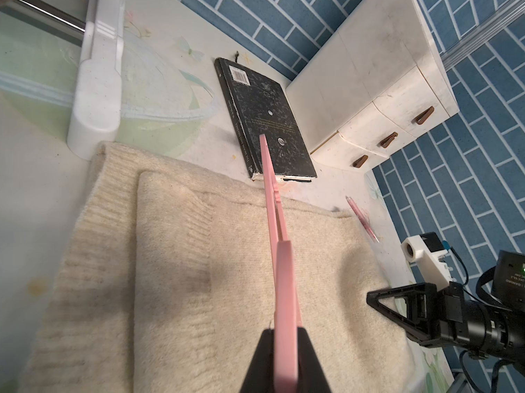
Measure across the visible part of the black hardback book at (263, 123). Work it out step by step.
Real size ≈ 21.7 cm
Edge pixels: (241, 65), (284, 178)
Size in the image = sqrt((284 - 241)^2 + (178 - 65)^2) = 121 px
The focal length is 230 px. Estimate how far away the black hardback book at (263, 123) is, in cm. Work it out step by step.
Distance = focal length * real size / size in the image = 230 * 21.7 / 121 = 41.2 cm
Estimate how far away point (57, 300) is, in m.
0.146
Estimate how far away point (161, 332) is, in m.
0.166
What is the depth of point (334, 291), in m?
0.343
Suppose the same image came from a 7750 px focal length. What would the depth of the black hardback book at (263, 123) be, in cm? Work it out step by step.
Distance = focal length * real size / size in the image = 7750 * 21.7 / 121 = 1389.9 cm
